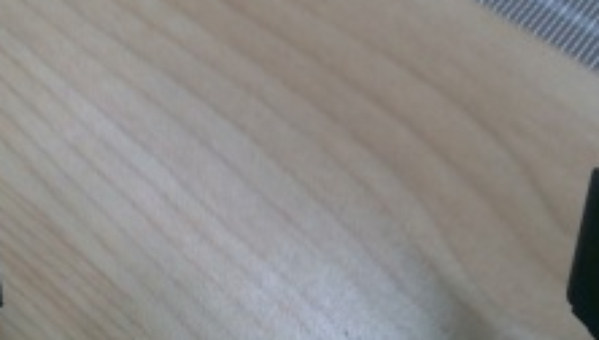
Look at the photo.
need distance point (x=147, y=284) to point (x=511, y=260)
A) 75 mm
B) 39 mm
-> A
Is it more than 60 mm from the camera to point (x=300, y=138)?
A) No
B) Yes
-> B
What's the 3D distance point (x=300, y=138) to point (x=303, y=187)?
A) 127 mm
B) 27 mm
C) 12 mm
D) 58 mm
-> C
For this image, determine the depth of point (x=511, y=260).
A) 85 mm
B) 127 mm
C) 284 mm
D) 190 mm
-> B
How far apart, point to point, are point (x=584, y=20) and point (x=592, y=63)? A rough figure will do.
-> 15 mm
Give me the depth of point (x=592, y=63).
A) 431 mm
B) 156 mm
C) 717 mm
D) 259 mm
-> B
